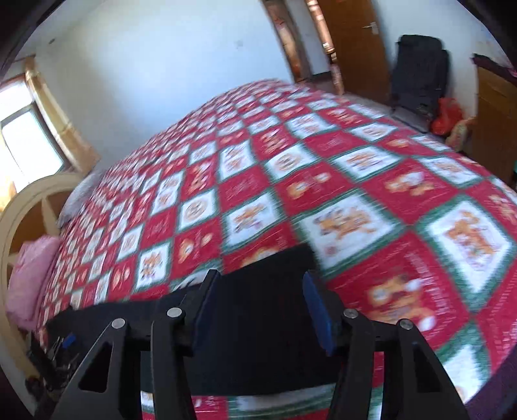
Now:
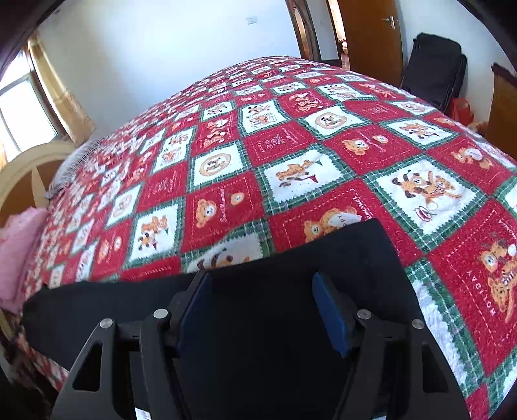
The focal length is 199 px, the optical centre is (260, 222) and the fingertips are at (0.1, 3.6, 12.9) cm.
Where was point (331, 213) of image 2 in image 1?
[259, 251]
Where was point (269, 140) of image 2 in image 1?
[236, 186]
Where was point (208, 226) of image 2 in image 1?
[187, 261]
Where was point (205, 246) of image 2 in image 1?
[184, 276]
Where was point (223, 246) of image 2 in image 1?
[194, 276]
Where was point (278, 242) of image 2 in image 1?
[226, 273]
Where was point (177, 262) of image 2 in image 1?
[167, 288]
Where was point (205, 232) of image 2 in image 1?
[185, 266]
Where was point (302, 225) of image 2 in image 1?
[242, 260]
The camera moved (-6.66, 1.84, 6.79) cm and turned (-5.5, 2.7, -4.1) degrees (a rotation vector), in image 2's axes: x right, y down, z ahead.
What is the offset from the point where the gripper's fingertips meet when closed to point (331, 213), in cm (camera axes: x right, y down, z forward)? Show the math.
Same point in image 1: (259, 251)
Lens distortion: small
Without the rotation = (259, 251) rotated by (5.5, -2.7, 4.1) degrees = (248, 231)
Disparity in x = 248 - 331 = -83 px
Pixels from centre = 248 - 260 = -12 px
Depth = (focal length × move right - pixels from centre × move ahead) / disparity = (199 × (-6.66) - (-12) × 6.79) / (-83) = (-1325.34 - (-81.48)) / (-83) = -1243.86 / (-83) = 15.0 cm
Right of the camera ≈ 5.6 cm
Down from the camera ≈ -0.7 cm
From the fingertips = (right, down, depth) - fingertips = (5.6, -0.7, 15.0) - (0.1, 3.6, 12.9) = (5.5, -4.3, 2.1) cm
Between the fingers? no
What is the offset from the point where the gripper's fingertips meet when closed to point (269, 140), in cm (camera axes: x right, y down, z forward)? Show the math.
Same point in image 1: (236, 186)
Lens distortion: small
Without the rotation = (236, 186) rotated by (5.5, -2.7, 4.1) degrees = (229, 164)
Disparity in x = 229 - 269 = -40 px
Pixels from centre = 229 - 260 = -31 px
Depth = (focal length × move right - pixels from centre × move ahead) / disparity = (199 × (-6.66) - (-31) × 6.79) / (-40) = (-1325.34 - (-210.49)) / (-40) = -1114.85 / (-40) = 27.9 cm
Right of the camera ≈ 1.3 cm
Down from the camera ≈ -12.2 cm
From the fingertips = (right, down, depth) - fingertips = (1.3, -12.2, 27.9) - (0.1, 3.6, 12.9) = (1.2, -15.8, 15.0) cm
Between the fingers? no
